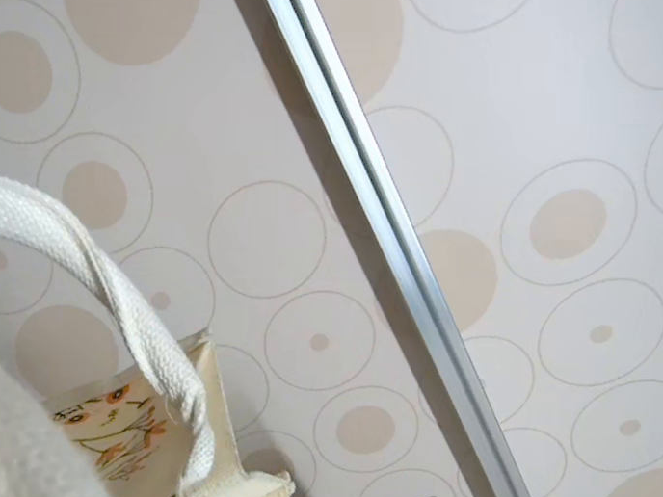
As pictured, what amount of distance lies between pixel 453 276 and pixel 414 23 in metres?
0.20

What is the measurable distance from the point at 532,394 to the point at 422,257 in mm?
202

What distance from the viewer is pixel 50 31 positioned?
1.648 feet

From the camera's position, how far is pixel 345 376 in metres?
0.66

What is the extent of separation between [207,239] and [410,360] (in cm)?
22.7

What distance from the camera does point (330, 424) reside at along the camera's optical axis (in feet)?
2.23

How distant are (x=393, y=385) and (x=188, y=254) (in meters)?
0.24

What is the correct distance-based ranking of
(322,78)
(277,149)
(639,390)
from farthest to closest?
(639,390) → (277,149) → (322,78)

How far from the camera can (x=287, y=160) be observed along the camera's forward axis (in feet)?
1.89

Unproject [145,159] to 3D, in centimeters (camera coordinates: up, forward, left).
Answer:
(7.2, 55.3, 15.9)

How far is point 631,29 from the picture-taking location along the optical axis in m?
0.58

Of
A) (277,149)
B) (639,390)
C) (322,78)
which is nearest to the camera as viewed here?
(322,78)

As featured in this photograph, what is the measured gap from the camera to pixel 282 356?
644 millimetres

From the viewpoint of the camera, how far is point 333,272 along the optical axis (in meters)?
0.62

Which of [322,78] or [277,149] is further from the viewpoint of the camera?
[277,149]

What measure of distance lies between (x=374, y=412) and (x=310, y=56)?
1.102 feet

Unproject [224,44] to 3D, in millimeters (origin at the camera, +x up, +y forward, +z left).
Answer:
(146, 534, 88)

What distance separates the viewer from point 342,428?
2.244 feet

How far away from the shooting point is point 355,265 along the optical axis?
2.034 feet

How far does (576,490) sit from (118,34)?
0.62 metres

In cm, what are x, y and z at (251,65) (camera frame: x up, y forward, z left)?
(13.3, 54.3, 6.8)
